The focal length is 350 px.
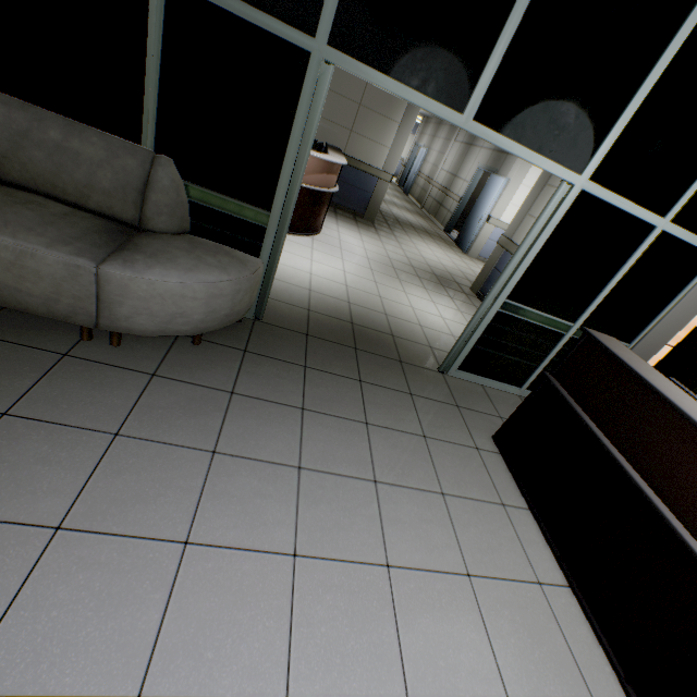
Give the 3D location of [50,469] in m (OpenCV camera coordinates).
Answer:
(-1.36, 0.55, 1.59)

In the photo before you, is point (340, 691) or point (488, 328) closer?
point (340, 691)

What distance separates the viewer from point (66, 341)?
221cm

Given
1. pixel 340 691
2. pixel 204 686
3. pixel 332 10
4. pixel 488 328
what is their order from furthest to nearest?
pixel 488 328
pixel 332 10
pixel 340 691
pixel 204 686

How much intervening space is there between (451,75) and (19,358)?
10.4ft

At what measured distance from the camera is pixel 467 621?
174cm

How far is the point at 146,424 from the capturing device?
6.41ft

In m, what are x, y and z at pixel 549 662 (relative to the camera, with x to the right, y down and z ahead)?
(1.00, 1.56, 1.73)

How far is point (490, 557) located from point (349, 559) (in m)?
0.93

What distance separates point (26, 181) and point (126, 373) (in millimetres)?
1382

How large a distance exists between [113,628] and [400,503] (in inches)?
58.2

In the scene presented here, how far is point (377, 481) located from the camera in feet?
7.32

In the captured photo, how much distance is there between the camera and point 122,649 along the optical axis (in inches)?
48.1

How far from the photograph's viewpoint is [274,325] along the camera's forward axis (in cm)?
326

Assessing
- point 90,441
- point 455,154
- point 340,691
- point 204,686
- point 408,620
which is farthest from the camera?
point 455,154

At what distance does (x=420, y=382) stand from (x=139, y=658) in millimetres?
2716

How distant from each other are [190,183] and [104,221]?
0.64 m

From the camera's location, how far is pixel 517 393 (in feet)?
13.0

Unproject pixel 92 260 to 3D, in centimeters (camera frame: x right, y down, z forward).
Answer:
(-145, -50, 198)

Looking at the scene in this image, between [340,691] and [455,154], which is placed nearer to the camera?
[340,691]

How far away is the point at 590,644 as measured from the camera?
6.19 feet

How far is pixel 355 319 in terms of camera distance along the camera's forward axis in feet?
13.0

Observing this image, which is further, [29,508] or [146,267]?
[146,267]
